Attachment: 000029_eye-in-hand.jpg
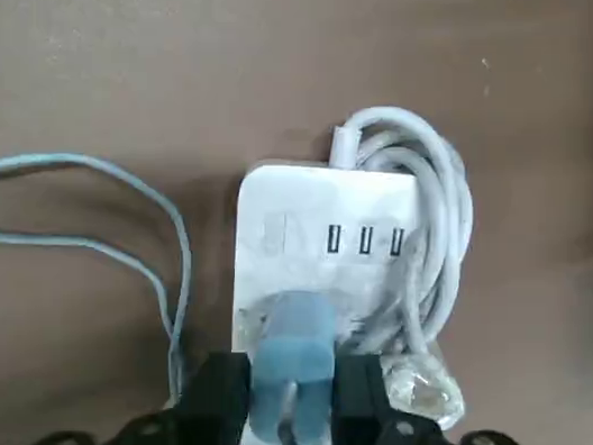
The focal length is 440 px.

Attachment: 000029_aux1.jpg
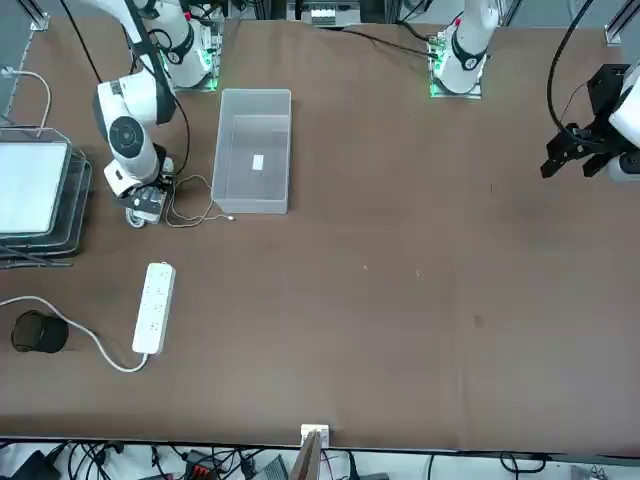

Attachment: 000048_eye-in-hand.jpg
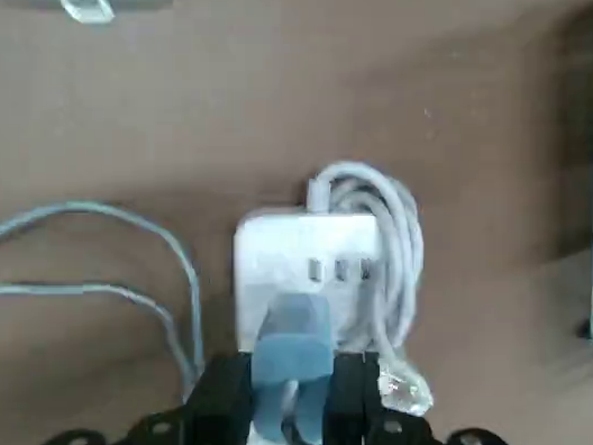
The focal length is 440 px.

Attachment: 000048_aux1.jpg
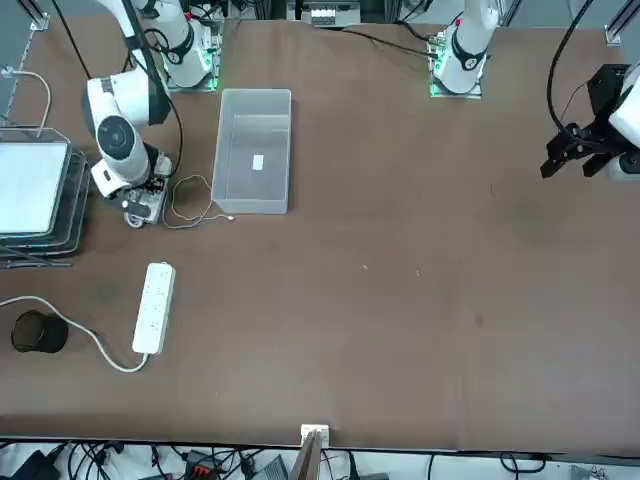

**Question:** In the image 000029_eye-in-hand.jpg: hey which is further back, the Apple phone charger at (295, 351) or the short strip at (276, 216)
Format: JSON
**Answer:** {"result": "short strip"}

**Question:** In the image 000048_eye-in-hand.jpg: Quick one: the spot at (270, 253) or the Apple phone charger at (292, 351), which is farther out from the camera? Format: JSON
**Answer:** {"result": "spot at (270, 253)"}

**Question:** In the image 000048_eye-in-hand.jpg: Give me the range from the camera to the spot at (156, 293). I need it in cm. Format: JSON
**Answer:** {"result_cm": 23.8}

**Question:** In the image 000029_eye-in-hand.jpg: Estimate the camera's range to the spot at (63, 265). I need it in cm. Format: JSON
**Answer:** {"result_cm": 18.4}

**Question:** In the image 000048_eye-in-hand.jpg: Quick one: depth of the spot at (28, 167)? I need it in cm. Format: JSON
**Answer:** {"result_cm": 20.8}

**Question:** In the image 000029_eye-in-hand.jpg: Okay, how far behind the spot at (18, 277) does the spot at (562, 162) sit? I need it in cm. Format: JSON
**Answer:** {"result_cm": 7.4}

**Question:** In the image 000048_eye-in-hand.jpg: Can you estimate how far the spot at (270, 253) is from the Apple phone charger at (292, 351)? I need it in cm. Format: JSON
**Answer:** {"result_cm": 9.4}

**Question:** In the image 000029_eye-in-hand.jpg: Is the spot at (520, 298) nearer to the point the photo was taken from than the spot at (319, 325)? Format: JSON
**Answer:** {"result": false}

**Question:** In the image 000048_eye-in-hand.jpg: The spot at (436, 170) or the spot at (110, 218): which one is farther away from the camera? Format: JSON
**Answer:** {"result": "spot at (436, 170)"}

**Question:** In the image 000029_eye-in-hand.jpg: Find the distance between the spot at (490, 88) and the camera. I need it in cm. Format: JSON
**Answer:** {"result_cm": 22.6}

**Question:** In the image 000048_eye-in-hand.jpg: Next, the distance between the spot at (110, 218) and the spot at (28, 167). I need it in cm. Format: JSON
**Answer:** {"result_cm": 4.2}

